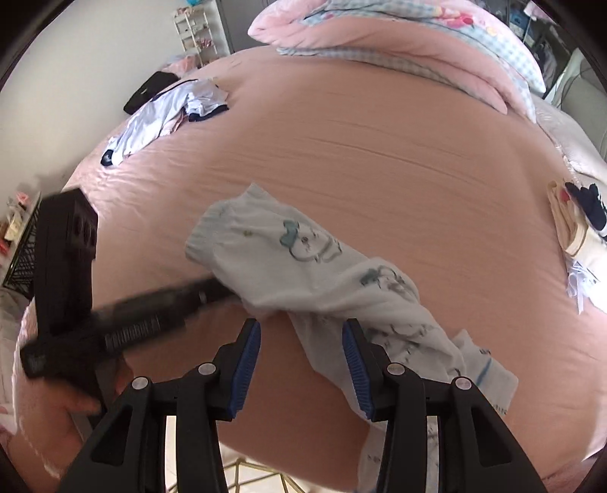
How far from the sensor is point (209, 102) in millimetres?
410

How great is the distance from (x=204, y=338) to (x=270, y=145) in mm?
280

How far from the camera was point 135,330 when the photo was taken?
9.6 centimetres

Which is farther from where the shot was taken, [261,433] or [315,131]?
[315,131]

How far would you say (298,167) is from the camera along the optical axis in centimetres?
28.8

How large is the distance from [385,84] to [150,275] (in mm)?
618

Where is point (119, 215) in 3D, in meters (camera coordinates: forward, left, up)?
(0.296, 0.302, 0.079)

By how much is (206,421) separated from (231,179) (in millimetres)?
293

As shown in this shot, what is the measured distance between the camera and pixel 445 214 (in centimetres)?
23.2

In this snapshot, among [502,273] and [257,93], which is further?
[257,93]

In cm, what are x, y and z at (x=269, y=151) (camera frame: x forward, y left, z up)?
(31.3, 4.9, 16.1)

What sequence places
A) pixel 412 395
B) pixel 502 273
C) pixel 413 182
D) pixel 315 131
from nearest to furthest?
pixel 412 395 < pixel 502 273 < pixel 413 182 < pixel 315 131

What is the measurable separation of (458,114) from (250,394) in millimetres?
600

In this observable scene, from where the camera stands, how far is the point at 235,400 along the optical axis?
6.8 centimetres

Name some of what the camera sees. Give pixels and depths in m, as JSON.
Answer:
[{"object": "pink bed sheet", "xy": [379, 152], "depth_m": 0.291}]

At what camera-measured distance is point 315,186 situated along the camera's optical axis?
268 mm

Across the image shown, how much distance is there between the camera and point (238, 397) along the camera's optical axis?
70mm

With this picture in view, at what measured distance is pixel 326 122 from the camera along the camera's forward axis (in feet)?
1.124
